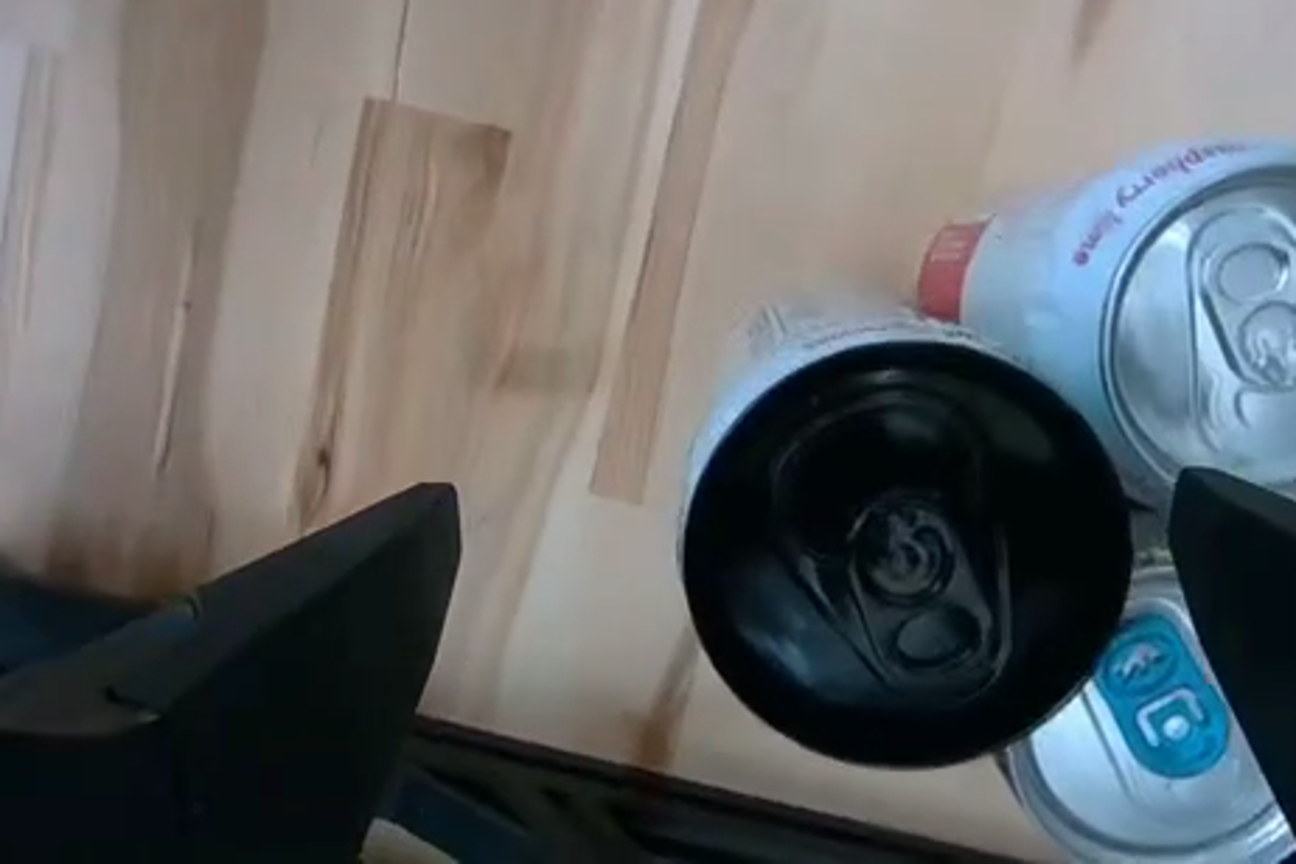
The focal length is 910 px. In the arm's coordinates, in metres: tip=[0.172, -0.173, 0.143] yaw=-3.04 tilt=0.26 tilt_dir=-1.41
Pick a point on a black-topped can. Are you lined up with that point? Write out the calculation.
Black-topped can: at (901, 542)
Where the gripper would land: (797, 519)
Gap right in the picture ≈ 0.014 m
Gap up in the picture ≈ -0.003 m
Picture right, in the arm's axes = (cos(yaw), sin(yaw)) = (cos(-3.04), sin(-3.04)) = (-0.995, -0.101)
Picture up, in the arm's axes = (-sin(yaw), cos(yaw)) = (0.101, -0.995)
Move = gap right · picture right + gap up · picture up = 0.014 · (-0.995, -0.101) + (-0.003) · (0.101, -0.995) = (-0.014, 0.002) m
New position = tip + move = (0.172, -0.173) + (-0.014, 0.002) = (0.158, -0.171) m
Length of the move = √((-0.014)² + 0.002²) = 0.014 m
Lined up (within 0.02 m)? 0.014 < 0.02, so yes
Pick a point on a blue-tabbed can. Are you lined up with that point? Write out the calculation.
Blue-tabbed can: at (1154, 730)
Where the gripper would land: (797, 519)
Gap right in the picture ≈ 0.055 m
Gap up in the picture ≈ -0.038 m
Picture right, in the arm's axes = (cos(yaw), sin(yaw)) = (cos(-3.04), sin(-3.04)) = (-0.995, -0.101)
Picture up, in the arm's axes = (-sin(yaw), cos(yaw)) = (0.101, -0.995)
Move = gap right · picture right + gap up · picture up = 0.055 · (-0.995, -0.101) + (-0.038) · (0.101, -0.995) = (-0.059, 0.032) m
New position = tip + move = (0.172, -0.173) + (-0.059, 0.032) = (0.113, -0.141) m
Length of the move = √((-0.059)² + 0.032²) = 0.067 m
Lined up (within 0.02 m)? 0.067 ≥ 0.02, so no
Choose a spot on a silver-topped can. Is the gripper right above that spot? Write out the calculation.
Silver-topped can: at (1216, 315)
Where the gripper would land: (797, 519)
Gap right in the picture ≈ 0.067 m
Gap up in the picture ≈ 0.023 m
Picture right, in the arm's axes = (cos(yaw), sin(yaw)) = (cos(-3.04), sin(-3.04)) = (-0.995, -0.101)
Picture up, in the arm's axes = (-sin(yaw), cos(yaw)) = (0.101, -0.995)
Move = gap right · picture right + gap up · picture up = 0.067 · (-0.995, -0.101) + 0.023 · (0.101, -0.995) = (-0.064, -0.030) m
New position = tip + move = (0.172, -0.173) + (-0.064, -0.030) = (0.108, -0.203) m
Length of the move = √((-0.064)² + (-0.030)²) = 0.071 m
Lined up (within 0.02 m)? 0.071 ≥ 0.02, so no
